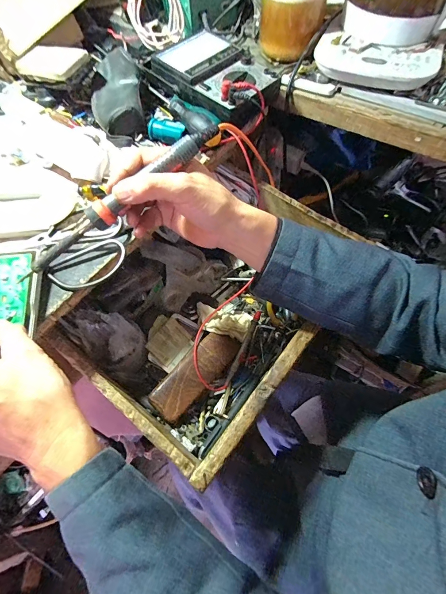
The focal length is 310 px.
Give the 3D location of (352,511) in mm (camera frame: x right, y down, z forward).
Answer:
(120, 199, 291)

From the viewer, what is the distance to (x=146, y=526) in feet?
0.77

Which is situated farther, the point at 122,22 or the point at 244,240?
the point at 122,22

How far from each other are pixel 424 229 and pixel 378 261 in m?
0.45

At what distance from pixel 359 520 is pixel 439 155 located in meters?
0.45

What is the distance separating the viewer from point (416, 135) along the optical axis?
42.5 centimetres

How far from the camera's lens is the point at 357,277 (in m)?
0.34

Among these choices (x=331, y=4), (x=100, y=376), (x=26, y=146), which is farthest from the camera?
(x=331, y=4)

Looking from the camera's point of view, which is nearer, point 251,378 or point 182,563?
point 182,563

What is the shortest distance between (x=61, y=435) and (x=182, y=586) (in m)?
0.14

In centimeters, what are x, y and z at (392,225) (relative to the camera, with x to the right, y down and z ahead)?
(39.0, -16.4, 72.2)

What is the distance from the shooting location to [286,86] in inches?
19.01

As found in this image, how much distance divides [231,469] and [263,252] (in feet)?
1.28

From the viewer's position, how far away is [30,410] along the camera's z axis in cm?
23.1

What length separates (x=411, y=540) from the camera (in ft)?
0.78

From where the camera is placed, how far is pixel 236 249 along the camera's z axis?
13.55 inches

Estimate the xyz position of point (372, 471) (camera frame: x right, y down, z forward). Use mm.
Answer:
(141, 166, 298)

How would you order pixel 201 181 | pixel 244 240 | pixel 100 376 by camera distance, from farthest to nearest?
pixel 100 376, pixel 244 240, pixel 201 181

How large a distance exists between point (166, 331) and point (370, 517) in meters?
0.33

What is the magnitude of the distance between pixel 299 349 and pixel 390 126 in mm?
336

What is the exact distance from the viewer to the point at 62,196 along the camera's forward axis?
409 mm

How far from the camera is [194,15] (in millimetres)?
532

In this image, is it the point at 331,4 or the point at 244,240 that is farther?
the point at 331,4
